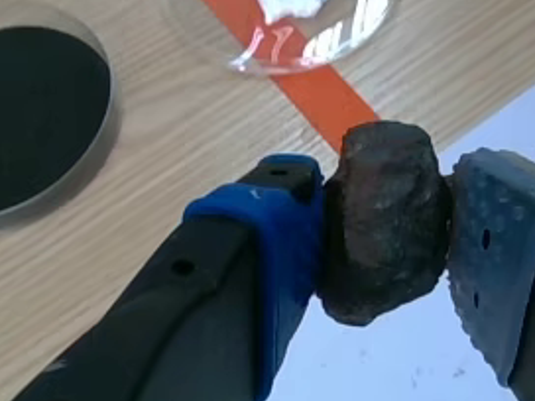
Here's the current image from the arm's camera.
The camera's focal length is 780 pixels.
I'm wondering whether the held stone at x=384, y=219 is less wide than 2 inches.
Options: No | Yes
Yes
